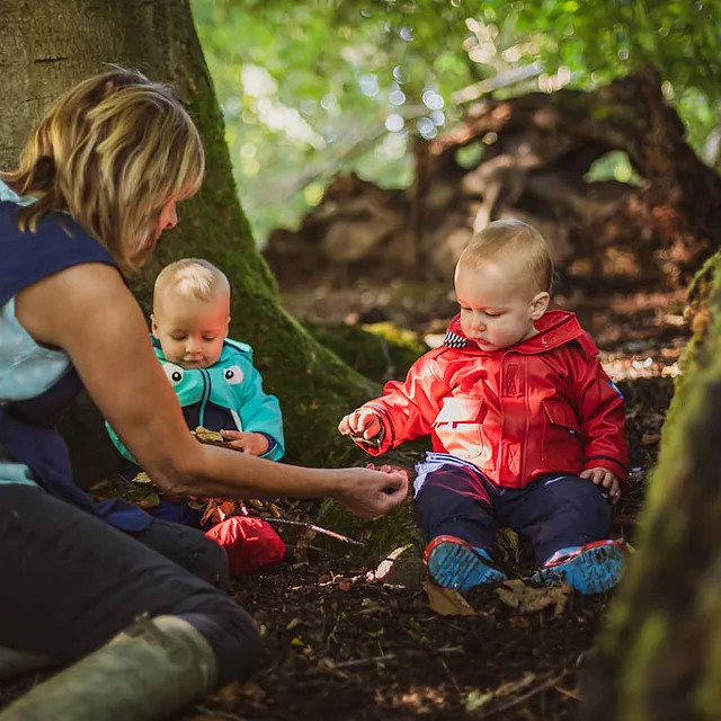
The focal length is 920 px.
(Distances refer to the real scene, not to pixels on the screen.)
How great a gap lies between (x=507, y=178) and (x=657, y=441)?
4909 mm

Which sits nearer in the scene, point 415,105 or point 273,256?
point 273,256

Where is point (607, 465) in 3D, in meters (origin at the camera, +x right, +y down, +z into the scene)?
(0.98, 0.42, 3.63)

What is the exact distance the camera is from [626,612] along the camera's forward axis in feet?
5.49

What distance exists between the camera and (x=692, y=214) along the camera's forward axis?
8086 mm

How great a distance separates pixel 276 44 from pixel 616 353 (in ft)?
27.4

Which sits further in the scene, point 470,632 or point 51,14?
point 51,14

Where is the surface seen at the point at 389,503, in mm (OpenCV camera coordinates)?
(100, 496, 3199)

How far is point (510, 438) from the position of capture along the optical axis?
370cm

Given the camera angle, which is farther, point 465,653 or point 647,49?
point 647,49

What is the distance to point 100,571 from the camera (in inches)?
100

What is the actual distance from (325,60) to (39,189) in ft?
28.1

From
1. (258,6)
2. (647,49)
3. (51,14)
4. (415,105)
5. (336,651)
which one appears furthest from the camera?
(415,105)

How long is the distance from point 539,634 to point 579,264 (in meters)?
6.53

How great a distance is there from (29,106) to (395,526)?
2523 millimetres

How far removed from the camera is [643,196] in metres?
8.23

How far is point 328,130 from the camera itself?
29125 mm

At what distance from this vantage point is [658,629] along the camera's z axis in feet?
5.06

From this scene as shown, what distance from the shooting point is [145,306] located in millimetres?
4391

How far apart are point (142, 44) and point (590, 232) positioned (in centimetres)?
528

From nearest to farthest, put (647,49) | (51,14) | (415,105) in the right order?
1. (51,14)
2. (647,49)
3. (415,105)

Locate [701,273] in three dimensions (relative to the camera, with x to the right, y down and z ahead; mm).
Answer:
(1302, -334, 3510)

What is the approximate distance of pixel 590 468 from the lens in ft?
12.0
